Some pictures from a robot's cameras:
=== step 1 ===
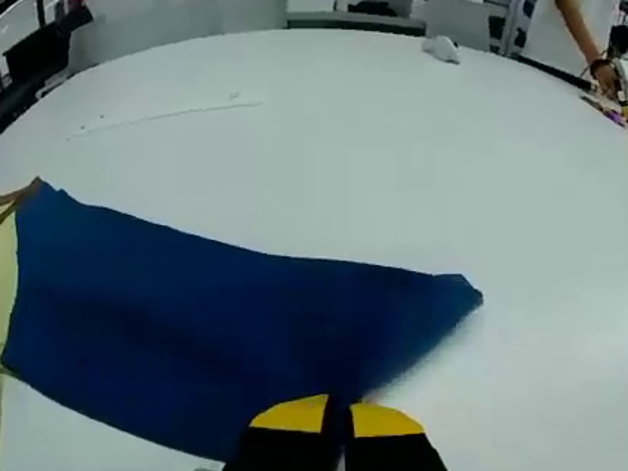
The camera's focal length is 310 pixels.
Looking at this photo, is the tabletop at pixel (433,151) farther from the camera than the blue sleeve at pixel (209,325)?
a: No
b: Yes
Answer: b
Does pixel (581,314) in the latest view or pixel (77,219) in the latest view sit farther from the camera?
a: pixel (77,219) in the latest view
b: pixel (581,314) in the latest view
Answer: a
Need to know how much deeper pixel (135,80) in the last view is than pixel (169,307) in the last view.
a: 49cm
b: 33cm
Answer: b
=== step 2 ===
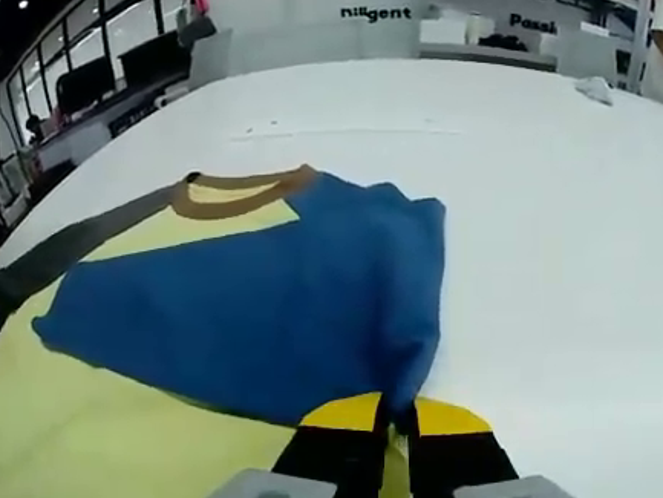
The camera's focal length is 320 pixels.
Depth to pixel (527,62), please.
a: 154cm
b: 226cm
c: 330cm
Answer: a
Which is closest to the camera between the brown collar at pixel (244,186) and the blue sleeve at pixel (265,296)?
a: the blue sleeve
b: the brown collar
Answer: a
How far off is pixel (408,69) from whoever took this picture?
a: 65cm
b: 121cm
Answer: a
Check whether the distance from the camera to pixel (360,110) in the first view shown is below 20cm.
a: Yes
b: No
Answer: b
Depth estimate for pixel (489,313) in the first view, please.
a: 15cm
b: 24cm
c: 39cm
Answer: a
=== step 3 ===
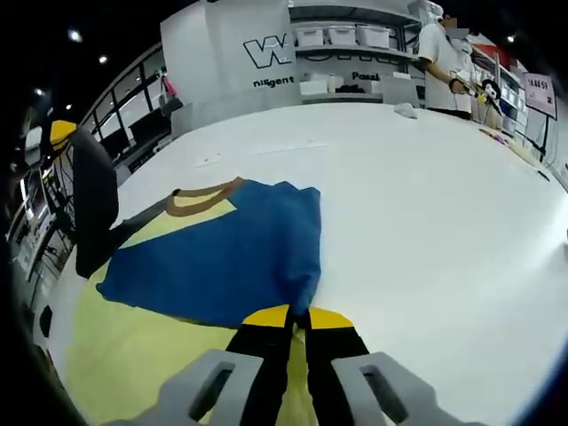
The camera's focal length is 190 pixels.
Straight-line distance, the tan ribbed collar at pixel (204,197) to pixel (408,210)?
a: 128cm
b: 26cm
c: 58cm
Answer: b
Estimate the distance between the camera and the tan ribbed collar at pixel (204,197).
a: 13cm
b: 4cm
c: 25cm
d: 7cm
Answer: c
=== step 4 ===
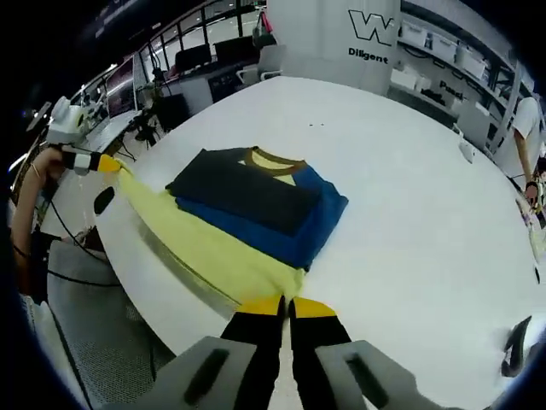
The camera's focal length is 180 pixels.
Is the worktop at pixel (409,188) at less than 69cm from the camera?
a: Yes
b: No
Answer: a
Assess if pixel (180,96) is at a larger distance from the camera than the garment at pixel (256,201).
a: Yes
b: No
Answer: a
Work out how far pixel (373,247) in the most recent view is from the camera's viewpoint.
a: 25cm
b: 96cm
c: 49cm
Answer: a
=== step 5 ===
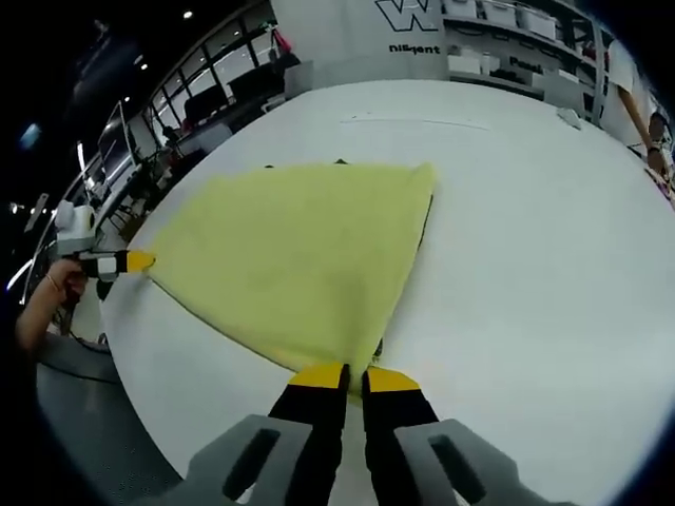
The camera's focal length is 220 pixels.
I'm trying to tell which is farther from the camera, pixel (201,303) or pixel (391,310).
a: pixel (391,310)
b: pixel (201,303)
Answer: b
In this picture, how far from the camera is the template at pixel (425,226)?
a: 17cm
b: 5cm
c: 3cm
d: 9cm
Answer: a
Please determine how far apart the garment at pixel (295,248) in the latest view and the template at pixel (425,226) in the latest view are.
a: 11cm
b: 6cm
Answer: a
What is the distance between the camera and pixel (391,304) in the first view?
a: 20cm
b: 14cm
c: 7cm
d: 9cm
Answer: b
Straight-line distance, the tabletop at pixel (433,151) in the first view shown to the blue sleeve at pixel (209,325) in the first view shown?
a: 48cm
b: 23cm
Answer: b
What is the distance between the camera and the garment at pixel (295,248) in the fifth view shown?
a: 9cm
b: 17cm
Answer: b
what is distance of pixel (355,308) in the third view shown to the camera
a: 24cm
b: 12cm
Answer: b
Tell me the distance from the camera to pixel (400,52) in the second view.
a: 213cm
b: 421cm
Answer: a
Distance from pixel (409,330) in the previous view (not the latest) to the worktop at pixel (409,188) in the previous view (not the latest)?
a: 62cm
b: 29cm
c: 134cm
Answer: b
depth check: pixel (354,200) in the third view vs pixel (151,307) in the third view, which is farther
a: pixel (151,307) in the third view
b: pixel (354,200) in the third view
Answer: b
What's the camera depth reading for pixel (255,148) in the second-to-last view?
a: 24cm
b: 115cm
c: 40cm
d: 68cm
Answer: c
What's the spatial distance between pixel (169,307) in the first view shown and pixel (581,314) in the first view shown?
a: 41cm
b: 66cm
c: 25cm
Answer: c
